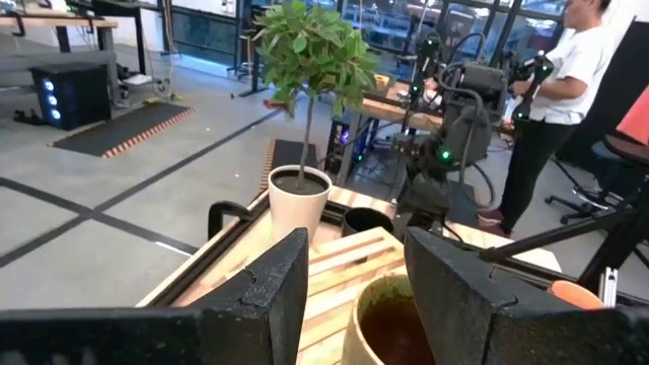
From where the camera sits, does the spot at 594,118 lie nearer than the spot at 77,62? No.
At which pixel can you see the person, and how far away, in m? 568,92, 1.82 m
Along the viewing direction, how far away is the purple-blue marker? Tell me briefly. I can't find the purple-blue marker in this picture.
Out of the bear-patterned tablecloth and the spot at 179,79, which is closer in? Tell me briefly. This photo doesn't show any bear-patterned tablecloth.
